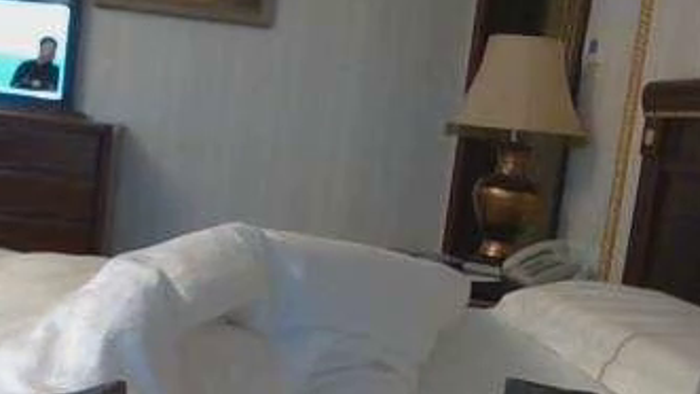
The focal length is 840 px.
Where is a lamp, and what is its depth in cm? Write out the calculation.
Position in the image: (519, 90)
Endpoints: (476, 215), (558, 41)
Span in pixels = √((558 - 476)² + (215 - 41)²) = 192 px
Real span ≈ 57.6 cm
Depth = focal length × real span / span in pixels = 840 × 57.6 / 192 = 252.0 cm
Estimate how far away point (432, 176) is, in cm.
381.5
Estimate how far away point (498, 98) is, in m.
2.465
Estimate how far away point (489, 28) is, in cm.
361.3
